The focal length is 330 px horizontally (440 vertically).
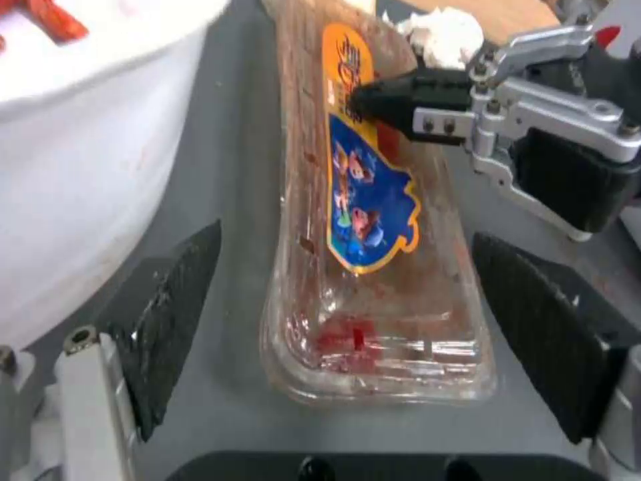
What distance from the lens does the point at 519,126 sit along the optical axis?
155 millimetres

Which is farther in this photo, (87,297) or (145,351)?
(87,297)

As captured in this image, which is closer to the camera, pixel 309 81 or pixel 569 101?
pixel 569 101

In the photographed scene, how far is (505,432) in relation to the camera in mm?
176

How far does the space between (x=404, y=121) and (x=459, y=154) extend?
0.116m

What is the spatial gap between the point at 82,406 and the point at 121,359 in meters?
0.012

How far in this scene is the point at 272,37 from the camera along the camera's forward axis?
0.242 m

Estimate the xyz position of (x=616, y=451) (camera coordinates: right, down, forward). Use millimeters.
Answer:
(66, 35, 72)

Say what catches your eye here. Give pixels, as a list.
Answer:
- tray [374, 267]

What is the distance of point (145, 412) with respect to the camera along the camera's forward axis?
8.0cm

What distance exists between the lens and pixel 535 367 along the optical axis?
0.310ft

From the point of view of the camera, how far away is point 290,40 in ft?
0.652

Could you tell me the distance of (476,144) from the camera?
170 mm

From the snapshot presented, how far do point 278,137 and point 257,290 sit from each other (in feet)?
0.264

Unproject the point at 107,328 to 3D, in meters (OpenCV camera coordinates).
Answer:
(-0.050, 0.016, 0.076)

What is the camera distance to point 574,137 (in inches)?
5.57

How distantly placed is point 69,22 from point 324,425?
18.3cm

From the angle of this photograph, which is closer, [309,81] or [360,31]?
[309,81]
